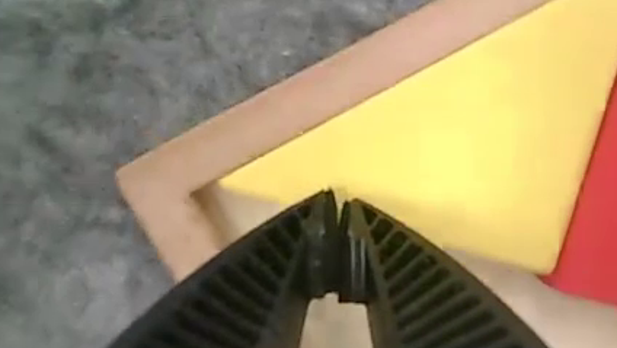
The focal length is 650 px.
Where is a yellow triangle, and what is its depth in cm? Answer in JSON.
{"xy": [475, 150], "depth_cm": 13.4}
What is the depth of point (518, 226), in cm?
13.6
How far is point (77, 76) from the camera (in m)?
0.123
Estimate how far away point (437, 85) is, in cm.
13.1
